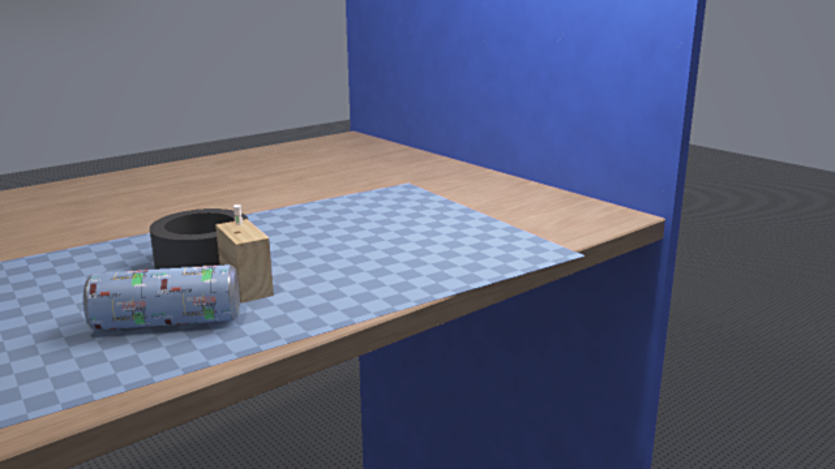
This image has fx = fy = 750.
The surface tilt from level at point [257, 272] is 90 degrees.
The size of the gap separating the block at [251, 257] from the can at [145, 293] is 0.7 cm.
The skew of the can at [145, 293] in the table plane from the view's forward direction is 82 degrees.
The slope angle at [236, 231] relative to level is 1 degree.
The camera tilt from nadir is 70 degrees.
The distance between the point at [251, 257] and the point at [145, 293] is 10.9 cm.
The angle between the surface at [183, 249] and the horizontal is 90 degrees.
